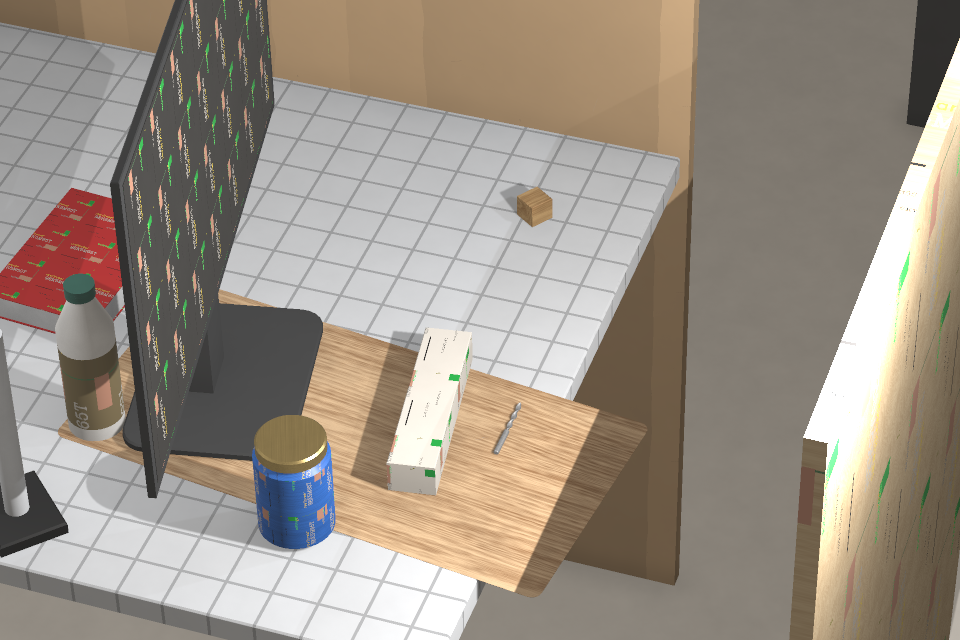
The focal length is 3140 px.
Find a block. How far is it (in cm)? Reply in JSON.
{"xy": [534, 206], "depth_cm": 330.2}
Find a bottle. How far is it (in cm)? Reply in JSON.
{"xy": [89, 363], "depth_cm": 301.4}
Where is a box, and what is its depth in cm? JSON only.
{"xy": [430, 411], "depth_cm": 305.0}
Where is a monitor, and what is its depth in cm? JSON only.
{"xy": [190, 242], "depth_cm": 290.1}
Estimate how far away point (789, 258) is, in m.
4.300
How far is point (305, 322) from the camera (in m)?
3.194
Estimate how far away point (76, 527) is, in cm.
299.2
